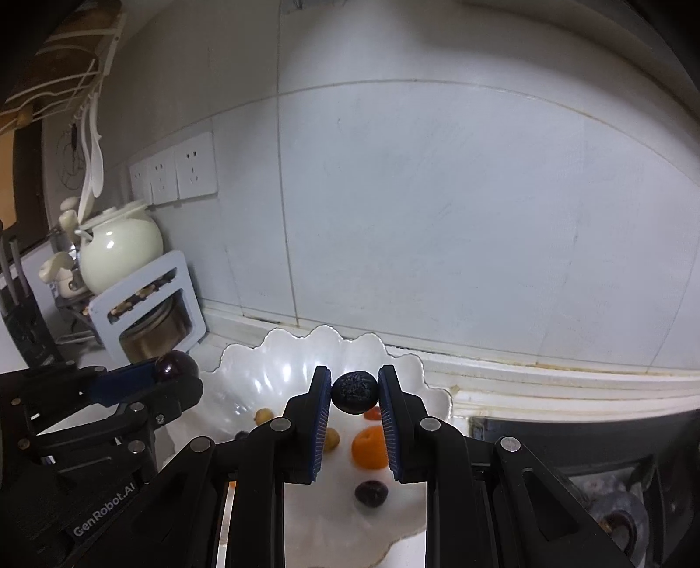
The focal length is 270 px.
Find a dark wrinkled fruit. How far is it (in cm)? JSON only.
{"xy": [355, 392], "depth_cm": 11.6}
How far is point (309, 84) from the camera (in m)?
0.22
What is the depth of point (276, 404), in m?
0.30
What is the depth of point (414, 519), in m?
0.15
